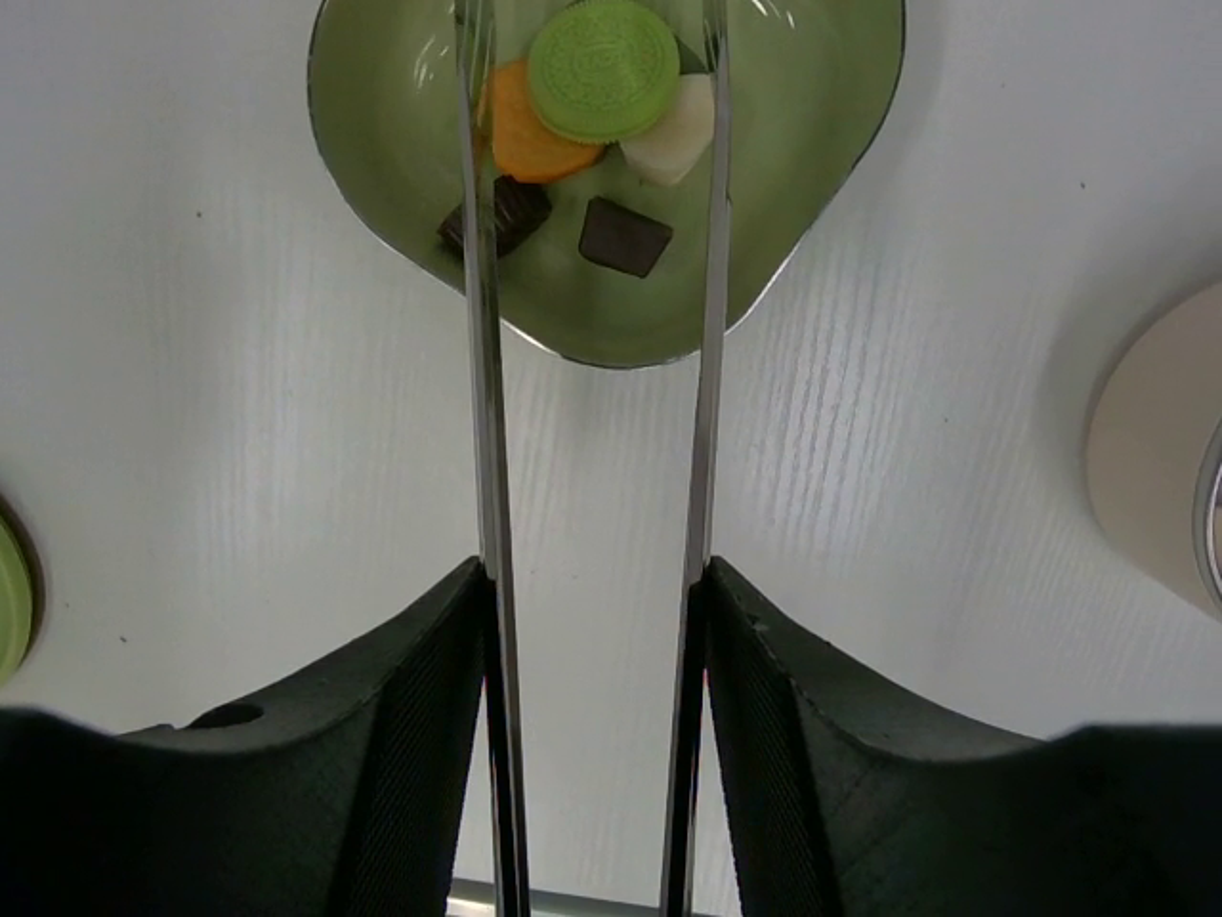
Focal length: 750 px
In comparison with the light-green rounded-square dish @ (812, 62), is the food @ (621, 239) positioned left or right in the photo?
=> left
Would you say the food is narrower than 6.8 mm? Write 1 for yes and 0 for no.
=> 0
Moving the light-green rounded-square dish @ (812, 62) toward the food: up or down, as seen in the picture?
=> down
